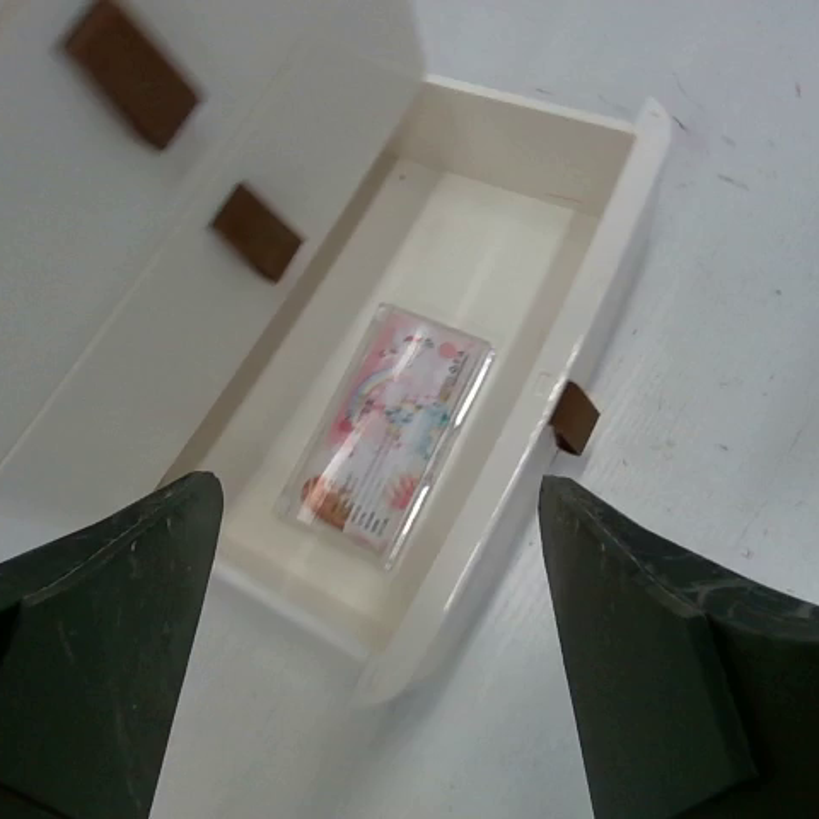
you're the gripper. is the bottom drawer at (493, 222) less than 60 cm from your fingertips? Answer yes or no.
yes
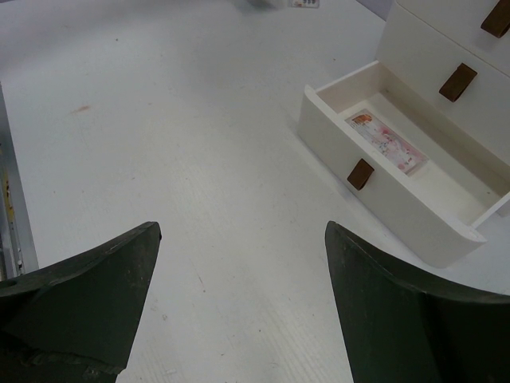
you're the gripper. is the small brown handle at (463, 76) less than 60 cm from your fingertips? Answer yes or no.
yes
